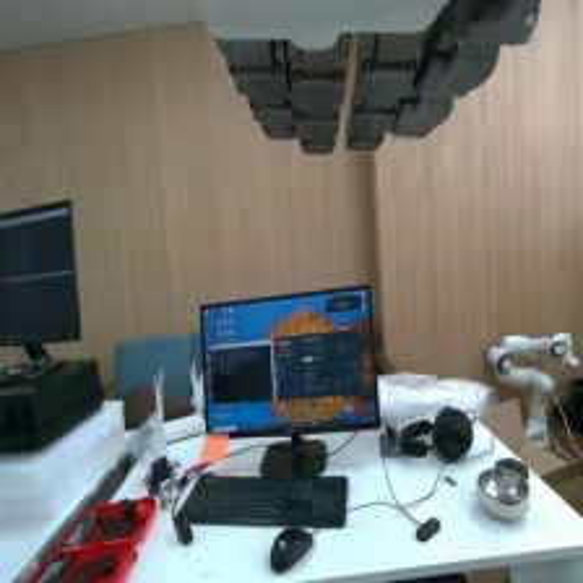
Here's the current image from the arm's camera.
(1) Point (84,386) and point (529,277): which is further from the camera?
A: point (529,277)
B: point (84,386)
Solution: A
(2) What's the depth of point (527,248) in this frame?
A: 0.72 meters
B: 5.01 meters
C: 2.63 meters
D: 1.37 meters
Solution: C
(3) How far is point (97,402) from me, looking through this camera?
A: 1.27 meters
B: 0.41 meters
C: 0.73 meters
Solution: A
